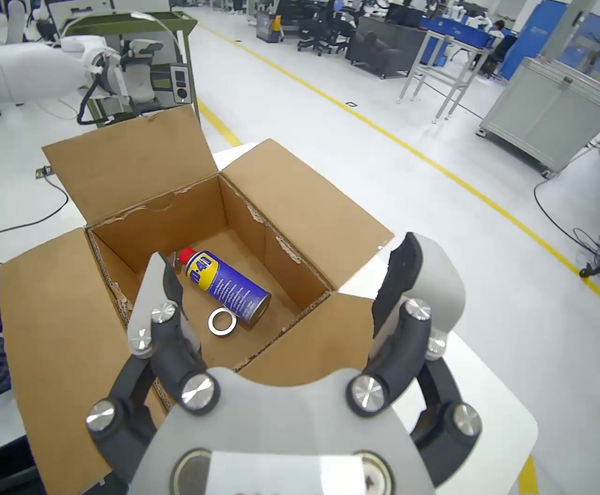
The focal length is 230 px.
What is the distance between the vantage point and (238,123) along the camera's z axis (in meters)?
1.964

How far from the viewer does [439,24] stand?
2171 mm

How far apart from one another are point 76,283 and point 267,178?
1.026 feet

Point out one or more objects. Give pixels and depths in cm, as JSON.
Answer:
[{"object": "can", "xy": [229, 288], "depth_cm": 38.8}]

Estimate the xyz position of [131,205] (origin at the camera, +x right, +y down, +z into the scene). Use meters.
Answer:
(-0.263, -0.053, 0.364)

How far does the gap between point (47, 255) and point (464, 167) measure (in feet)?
8.800

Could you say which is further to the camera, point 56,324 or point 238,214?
point 238,214

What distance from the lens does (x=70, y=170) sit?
0.306 metres

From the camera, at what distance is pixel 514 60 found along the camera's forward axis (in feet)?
11.268

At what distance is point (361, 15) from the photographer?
318.1 centimetres

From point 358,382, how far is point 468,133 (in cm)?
335.1

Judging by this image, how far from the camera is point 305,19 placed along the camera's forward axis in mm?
3206

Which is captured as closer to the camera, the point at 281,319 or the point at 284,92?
the point at 281,319

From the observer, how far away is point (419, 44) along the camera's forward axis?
9.774 ft

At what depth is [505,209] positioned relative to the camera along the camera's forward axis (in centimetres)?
167.9

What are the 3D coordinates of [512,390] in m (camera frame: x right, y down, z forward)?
(1.032, 0.711, 0.904)

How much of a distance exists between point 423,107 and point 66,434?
12.090ft

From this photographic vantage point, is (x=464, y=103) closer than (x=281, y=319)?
No
